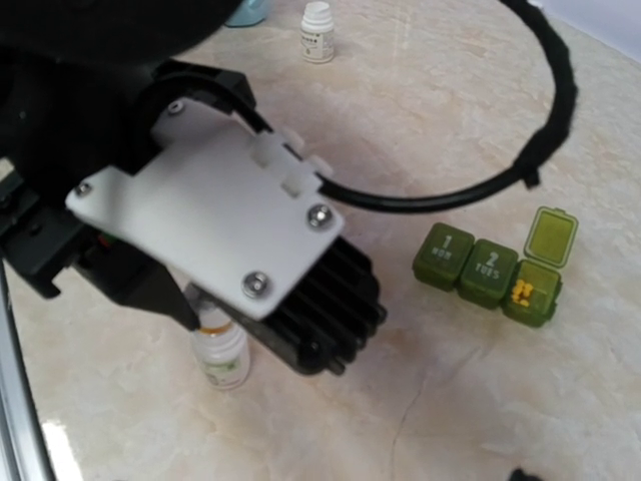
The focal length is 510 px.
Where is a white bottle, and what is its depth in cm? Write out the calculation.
Location: (316, 25)
Edges: (301, 32), (333, 32)
Size in pixels = 333 - 301 = 32 px
Real size ~ 3.1 cm
Depth = focal length * real size / size in pixels = 510 * 3.1 / 32 = 49.4 cm
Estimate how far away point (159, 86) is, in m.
0.142
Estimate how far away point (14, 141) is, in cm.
13.4
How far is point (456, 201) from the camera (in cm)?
12.9
